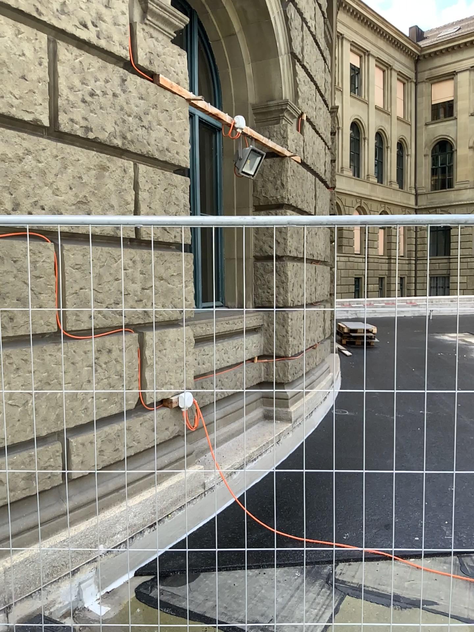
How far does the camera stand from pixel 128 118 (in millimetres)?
3061

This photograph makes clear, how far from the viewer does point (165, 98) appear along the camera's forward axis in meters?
3.35

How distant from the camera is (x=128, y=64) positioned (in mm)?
3064

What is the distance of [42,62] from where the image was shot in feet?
8.42

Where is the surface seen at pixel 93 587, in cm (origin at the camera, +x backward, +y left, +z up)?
(-281, 77, -146)

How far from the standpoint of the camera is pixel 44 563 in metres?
1.93

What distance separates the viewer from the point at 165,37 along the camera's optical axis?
344cm

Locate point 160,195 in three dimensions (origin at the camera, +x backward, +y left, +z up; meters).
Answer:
(-3.35, 0.49, 0.76)

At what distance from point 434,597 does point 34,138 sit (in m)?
3.14

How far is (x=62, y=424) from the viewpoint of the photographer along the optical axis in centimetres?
265

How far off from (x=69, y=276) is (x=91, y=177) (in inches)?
22.3

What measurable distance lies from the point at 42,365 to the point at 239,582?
163cm

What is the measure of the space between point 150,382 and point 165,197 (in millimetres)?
1205

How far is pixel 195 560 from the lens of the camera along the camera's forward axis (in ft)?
10.3

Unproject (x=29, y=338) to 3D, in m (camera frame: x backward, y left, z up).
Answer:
(-2.28, 0.90, -0.10)

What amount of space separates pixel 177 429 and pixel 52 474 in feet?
3.41

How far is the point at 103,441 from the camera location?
2986 millimetres
